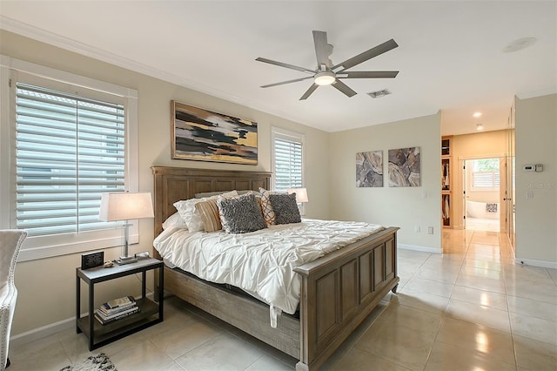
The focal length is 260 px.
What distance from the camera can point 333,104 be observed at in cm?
450

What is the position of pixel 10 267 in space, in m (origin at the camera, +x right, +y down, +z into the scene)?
(-1.94, 0.60, 1.88)

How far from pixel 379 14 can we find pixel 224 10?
125 centimetres

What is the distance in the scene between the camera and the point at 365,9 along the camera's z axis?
2.06 meters

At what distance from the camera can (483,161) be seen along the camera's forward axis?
9.80 meters

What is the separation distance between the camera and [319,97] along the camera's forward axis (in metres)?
4.20

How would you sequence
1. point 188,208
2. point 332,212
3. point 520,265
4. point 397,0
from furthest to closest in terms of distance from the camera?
1. point 332,212
2. point 520,265
3. point 188,208
4. point 397,0

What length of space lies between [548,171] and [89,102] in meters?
6.29

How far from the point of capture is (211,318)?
8.51 ft

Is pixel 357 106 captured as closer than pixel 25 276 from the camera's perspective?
No

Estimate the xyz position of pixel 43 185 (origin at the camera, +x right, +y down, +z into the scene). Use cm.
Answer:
(-211, 0, 232)

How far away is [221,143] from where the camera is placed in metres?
3.80

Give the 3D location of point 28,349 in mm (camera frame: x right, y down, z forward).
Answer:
(-2049, 1343, 2125)

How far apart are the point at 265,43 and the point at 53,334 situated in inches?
132

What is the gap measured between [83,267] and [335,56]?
10.5ft

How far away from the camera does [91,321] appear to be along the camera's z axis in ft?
6.87

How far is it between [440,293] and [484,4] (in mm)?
2941

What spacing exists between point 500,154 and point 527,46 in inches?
209

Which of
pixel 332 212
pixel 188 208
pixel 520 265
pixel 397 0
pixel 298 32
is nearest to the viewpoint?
pixel 397 0

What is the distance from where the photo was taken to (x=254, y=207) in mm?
2967

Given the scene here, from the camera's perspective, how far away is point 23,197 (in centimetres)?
224

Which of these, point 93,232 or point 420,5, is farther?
point 93,232

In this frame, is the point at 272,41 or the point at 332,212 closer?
the point at 272,41
